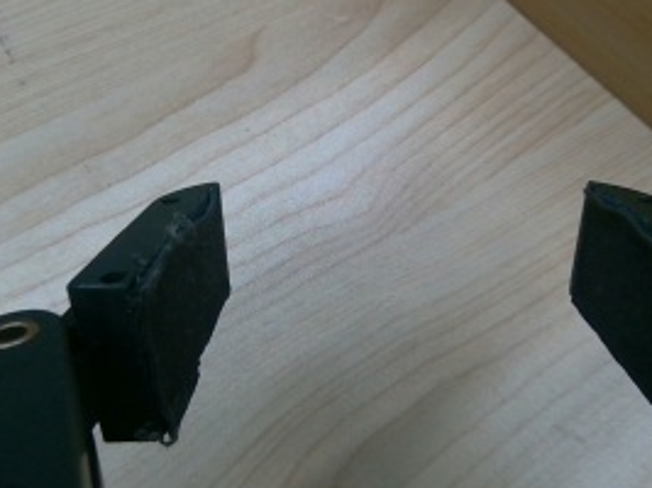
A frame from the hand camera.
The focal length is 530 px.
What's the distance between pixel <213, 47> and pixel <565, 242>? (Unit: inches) 4.8 in.
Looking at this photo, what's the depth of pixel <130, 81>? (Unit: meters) 0.165 m.
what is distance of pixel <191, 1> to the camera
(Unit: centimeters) 17.9 cm.
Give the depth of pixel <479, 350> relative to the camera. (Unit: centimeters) 12.8 cm.
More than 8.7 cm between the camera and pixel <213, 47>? Yep.
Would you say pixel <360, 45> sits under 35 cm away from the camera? Yep.
